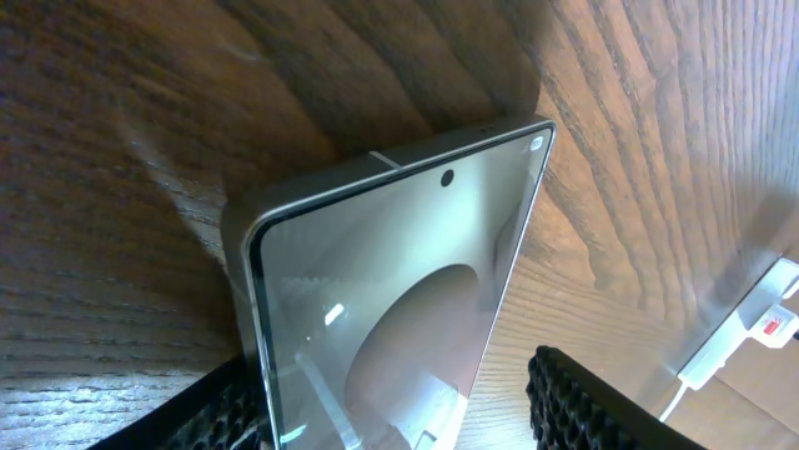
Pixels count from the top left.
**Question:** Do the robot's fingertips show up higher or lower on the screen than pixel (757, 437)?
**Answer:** higher

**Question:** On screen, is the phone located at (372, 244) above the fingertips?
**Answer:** yes

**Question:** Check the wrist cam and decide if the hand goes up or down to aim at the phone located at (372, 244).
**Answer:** up

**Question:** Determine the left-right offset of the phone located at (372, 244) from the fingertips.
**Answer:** left: 5 millimeters

